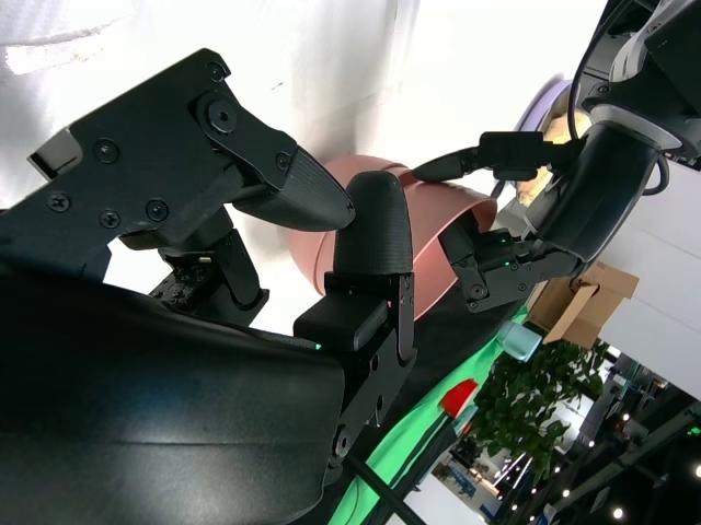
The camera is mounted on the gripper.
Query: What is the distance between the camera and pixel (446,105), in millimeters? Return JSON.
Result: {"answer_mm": 455}
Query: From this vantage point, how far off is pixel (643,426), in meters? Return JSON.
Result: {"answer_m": 4.755}
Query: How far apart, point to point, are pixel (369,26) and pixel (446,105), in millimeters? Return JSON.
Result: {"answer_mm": 177}
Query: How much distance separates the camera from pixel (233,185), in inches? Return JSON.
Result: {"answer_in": 3.3}
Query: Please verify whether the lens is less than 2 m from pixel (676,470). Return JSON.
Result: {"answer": false}
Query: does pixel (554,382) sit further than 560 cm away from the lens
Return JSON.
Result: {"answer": false}
